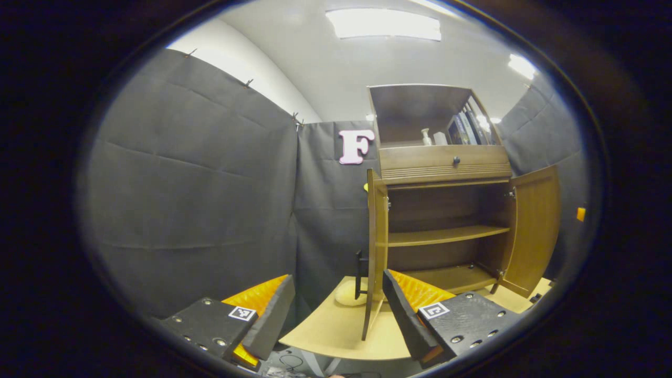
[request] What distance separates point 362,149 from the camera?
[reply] Looking through the camera, point 362,149 is about 51.9 inches away.
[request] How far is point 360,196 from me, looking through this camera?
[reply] The camera sees point 360,196 at a depth of 47.6 inches.
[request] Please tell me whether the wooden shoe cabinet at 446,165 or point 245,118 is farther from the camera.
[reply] From the camera's viewpoint, the farther of the wooden shoe cabinet at 446,165 and point 245,118 is point 245,118.
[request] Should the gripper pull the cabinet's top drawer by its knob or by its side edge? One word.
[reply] Knob
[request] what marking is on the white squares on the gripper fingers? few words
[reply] Black fiducial-style tag pattern
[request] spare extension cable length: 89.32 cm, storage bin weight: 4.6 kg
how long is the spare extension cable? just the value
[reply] 89.32 cm
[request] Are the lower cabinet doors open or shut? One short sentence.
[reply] Both lower doors are open.
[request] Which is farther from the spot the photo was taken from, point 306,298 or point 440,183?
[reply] Of the two, point 306,298 and point 440,183, the farther is point 306,298.
